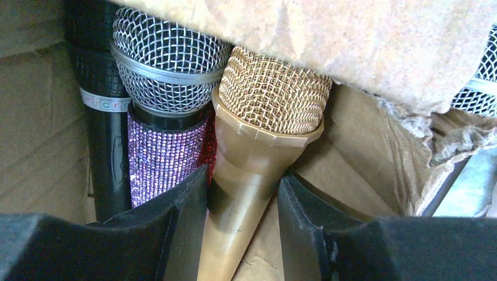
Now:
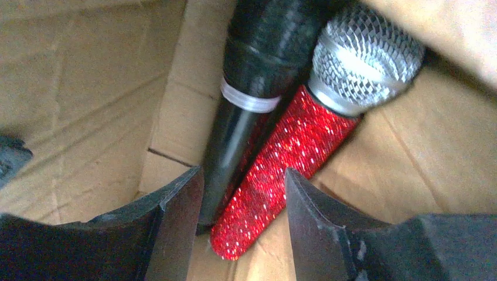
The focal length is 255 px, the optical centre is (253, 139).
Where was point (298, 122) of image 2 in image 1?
moved
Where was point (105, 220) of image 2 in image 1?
on the gripper
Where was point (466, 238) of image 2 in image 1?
on the gripper
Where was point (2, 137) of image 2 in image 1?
moved
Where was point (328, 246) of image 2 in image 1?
on the gripper
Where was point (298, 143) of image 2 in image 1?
moved
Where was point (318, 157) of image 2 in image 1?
moved
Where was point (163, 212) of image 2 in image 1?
on the gripper
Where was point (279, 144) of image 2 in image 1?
moved
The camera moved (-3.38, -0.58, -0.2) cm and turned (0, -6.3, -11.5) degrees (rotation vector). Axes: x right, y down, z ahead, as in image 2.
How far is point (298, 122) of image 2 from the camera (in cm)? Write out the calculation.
Same point in image 1: it moved, so can't triangulate
Depth ≈ 14.6 cm
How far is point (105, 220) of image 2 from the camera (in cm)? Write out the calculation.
Same point in image 1: it moves with the camera, so can't triangulate
Depth ≈ 7.0 cm
